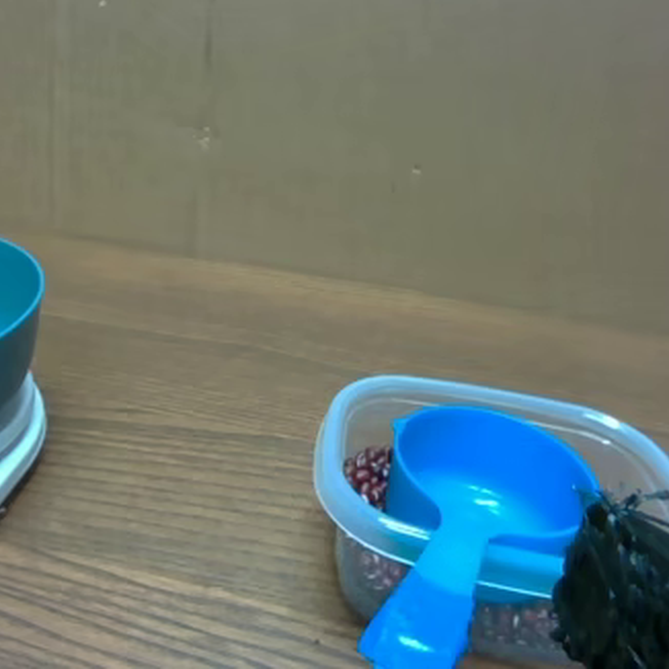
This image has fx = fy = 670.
the small blue scoop horizontal offset from tool tip - 114 millimeters right
axial distance tip to the small blue scoop - 185 millimeters
